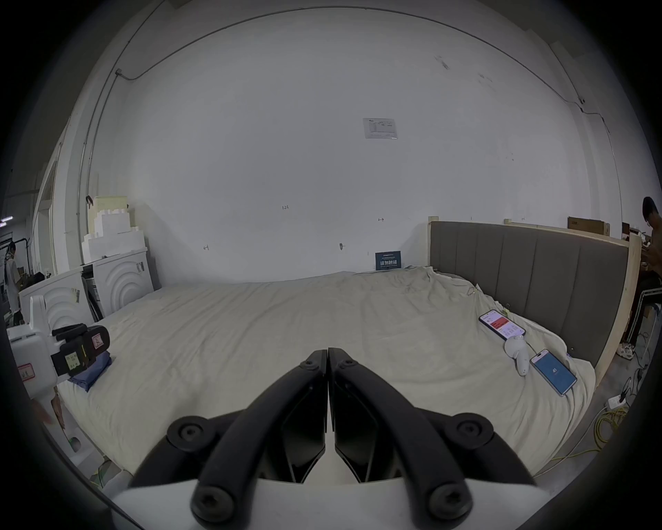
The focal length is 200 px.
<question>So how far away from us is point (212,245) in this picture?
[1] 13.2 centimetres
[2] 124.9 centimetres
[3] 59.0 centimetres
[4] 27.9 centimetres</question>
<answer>[2] 124.9 centimetres</answer>
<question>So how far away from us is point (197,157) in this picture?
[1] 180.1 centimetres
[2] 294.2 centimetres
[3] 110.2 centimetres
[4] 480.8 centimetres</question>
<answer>[3] 110.2 centimetres</answer>
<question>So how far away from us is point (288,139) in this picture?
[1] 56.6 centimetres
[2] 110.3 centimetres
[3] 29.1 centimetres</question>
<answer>[2] 110.3 centimetres</answer>
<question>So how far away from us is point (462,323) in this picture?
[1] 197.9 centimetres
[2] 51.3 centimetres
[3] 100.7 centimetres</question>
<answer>[2] 51.3 centimetres</answer>
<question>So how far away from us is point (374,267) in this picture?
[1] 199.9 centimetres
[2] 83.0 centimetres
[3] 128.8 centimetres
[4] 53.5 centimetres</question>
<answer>[3] 128.8 centimetres</answer>
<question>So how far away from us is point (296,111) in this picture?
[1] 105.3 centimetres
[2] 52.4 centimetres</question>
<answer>[1] 105.3 centimetres</answer>
